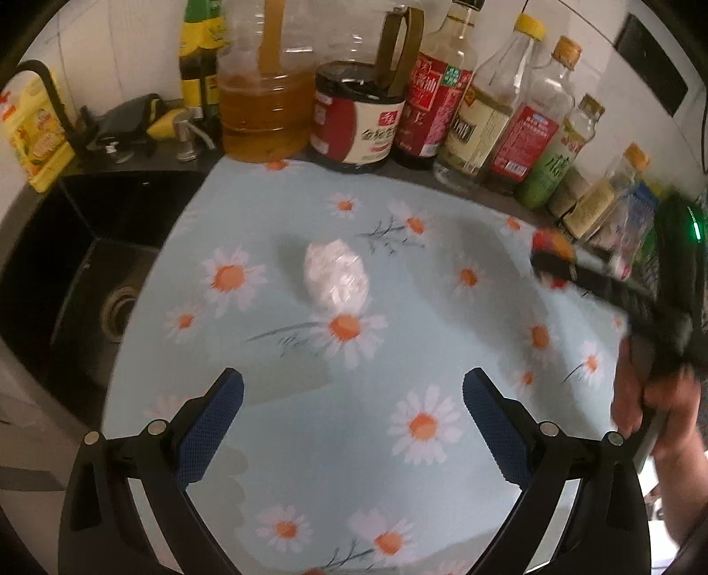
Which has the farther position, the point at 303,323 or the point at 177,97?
the point at 177,97

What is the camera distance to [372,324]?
8.47 inches

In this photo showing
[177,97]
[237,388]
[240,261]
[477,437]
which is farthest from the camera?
[177,97]

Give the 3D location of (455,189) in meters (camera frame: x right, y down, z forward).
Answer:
(0.127, -0.134, 0.313)

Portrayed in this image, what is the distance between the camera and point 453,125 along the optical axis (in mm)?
251

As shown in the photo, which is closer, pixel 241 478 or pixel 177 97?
pixel 241 478

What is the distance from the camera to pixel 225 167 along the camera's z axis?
0.269 m

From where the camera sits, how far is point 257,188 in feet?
0.860

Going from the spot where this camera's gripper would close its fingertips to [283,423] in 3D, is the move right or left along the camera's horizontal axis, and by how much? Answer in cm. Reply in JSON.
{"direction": "left", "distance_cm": 4.9}

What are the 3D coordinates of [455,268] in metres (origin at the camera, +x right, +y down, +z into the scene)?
(0.098, -0.026, 0.255)

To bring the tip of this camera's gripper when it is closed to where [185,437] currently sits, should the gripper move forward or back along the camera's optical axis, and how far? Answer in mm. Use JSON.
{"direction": "back", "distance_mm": 69}

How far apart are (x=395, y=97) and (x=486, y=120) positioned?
0.318 feet

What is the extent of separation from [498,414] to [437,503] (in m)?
0.140

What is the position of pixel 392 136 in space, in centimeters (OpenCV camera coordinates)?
(4.1, -17.8, 26.5)

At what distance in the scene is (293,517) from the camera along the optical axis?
14.0cm

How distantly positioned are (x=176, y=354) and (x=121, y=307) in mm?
351

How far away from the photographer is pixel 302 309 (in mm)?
211

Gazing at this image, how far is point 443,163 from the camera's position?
0.293m

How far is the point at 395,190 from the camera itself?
0.957 feet

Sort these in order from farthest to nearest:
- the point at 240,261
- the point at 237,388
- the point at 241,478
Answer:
the point at 240,261, the point at 241,478, the point at 237,388

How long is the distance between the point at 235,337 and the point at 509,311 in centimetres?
25.2

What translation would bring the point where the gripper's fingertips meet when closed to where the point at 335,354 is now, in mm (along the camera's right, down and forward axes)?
(-15, 9, 69)

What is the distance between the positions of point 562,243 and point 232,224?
0.967 ft

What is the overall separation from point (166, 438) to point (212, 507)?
138mm

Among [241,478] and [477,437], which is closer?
[241,478]

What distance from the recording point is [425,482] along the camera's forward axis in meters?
0.164

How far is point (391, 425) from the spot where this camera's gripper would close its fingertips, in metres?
0.083
